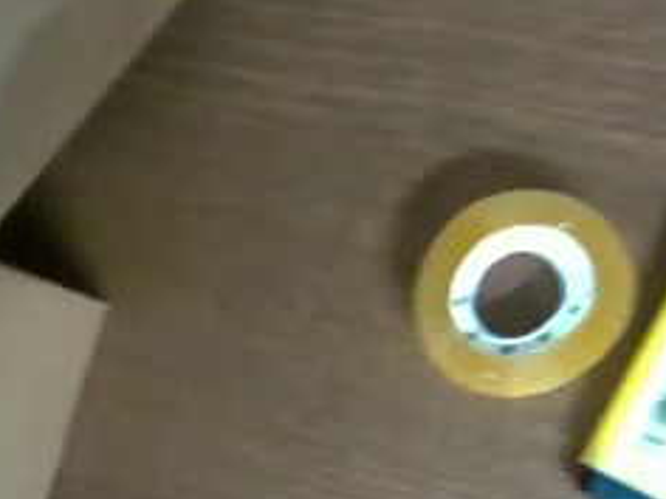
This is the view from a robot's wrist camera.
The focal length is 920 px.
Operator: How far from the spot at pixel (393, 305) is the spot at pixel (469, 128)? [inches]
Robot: ~2.2 inches
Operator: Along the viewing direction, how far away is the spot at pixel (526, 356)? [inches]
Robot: ~9.8 inches
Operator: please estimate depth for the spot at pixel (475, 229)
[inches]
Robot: ~10.0 inches
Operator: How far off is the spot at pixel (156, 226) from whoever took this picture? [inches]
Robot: ~10.9 inches
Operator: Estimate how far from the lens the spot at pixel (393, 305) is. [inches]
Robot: ~10.6 inches
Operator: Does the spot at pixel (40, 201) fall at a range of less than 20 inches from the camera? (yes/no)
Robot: yes
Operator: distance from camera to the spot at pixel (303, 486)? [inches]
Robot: ~10.4 inches
